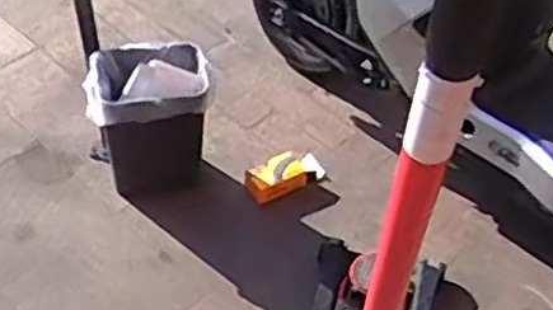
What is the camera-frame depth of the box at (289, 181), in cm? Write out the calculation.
Edge pixels: (247, 191), (317, 161)
Physical span across the line of sight ≈ 17.2 cm
Span in the image = sqrt((317 - 247)^2 + (191 - 161)^2) = 76 px
Focal length ≈ 830 px
Distance = focal length * physical span / span in the image = 830 * 17.2 / 76 = 187.8 cm
